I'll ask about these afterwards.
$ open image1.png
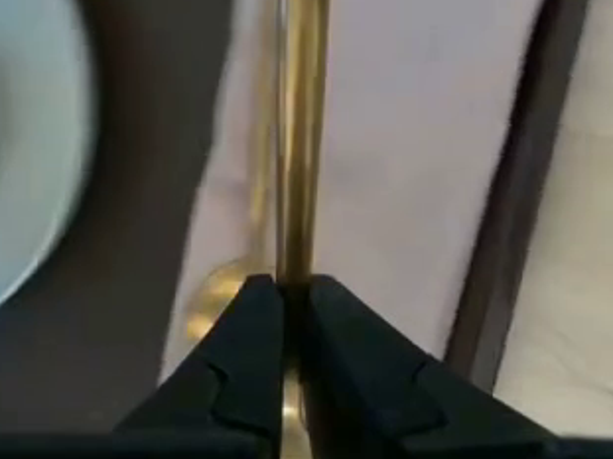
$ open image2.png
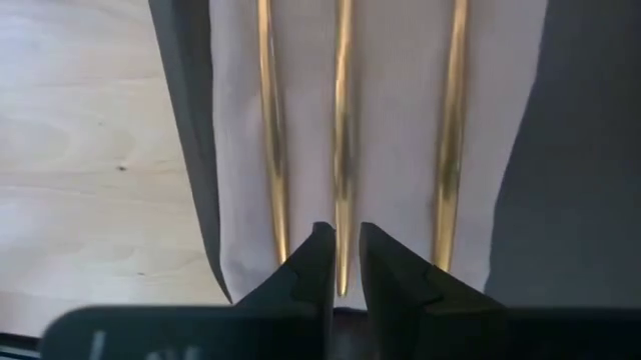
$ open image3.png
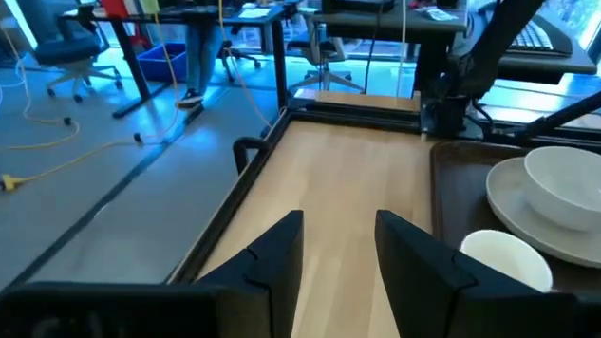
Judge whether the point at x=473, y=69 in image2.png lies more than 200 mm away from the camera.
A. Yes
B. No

B

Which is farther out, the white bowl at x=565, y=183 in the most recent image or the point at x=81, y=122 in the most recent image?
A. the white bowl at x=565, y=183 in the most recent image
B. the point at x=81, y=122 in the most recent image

B

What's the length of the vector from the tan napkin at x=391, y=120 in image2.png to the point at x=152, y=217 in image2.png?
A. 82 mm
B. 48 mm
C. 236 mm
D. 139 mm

D

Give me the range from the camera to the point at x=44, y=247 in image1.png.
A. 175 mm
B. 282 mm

B

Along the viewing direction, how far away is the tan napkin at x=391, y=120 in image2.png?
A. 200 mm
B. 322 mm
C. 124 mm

C

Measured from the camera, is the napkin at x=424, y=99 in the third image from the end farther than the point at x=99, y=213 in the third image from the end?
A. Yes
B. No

B

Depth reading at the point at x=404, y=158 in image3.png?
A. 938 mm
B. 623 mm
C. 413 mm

B

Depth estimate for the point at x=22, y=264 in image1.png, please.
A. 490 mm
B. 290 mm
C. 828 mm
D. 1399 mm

B

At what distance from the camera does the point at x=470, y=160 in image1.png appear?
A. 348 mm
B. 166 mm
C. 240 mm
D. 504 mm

C

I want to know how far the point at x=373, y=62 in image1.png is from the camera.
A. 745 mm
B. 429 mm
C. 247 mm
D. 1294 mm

C

